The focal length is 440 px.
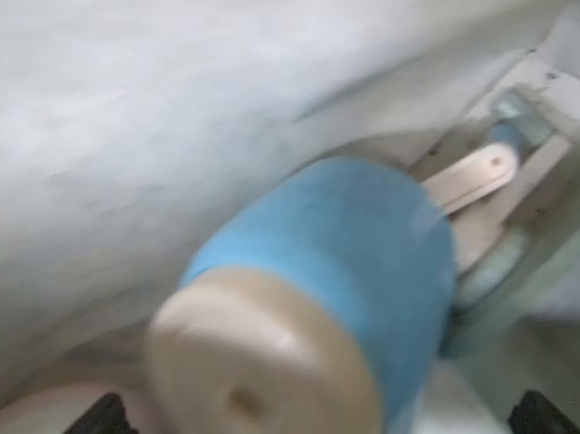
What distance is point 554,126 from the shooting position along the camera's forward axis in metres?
0.12

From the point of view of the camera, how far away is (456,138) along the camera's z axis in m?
0.12

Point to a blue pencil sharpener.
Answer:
[327,248]

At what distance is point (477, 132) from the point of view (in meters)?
0.12

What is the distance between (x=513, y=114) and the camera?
117 mm

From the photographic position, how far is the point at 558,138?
111 millimetres

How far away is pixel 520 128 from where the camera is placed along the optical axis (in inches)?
4.56

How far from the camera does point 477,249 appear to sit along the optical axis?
116 mm
